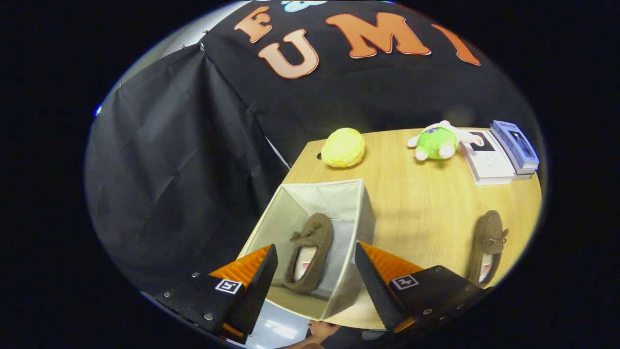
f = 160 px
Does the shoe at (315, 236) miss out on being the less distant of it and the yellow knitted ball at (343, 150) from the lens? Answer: no
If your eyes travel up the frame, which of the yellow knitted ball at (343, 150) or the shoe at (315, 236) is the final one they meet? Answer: the yellow knitted ball
